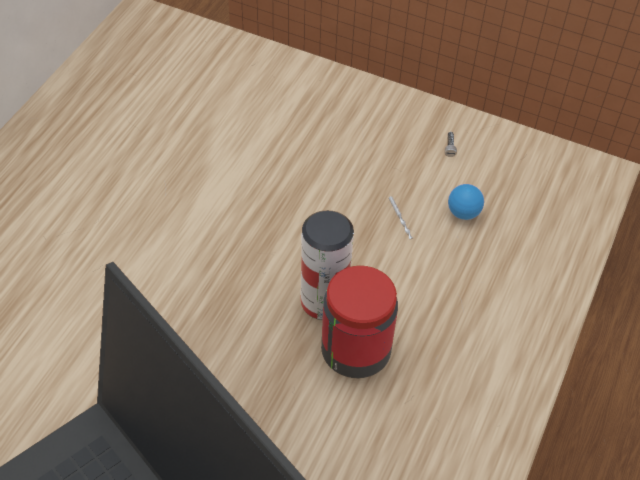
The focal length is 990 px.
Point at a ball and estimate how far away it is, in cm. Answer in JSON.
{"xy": [466, 201], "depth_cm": 115.9}
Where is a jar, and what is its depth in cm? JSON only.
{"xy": [359, 321], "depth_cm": 96.8}
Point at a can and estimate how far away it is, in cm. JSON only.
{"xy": [323, 256], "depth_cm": 100.1}
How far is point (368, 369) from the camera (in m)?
1.03
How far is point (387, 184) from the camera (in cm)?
122.2
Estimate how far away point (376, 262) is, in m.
1.15
